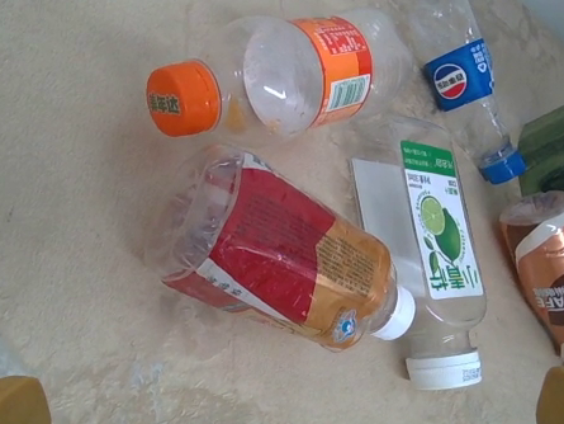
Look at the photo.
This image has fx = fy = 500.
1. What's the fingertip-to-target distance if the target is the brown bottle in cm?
around 33.6 centimetres
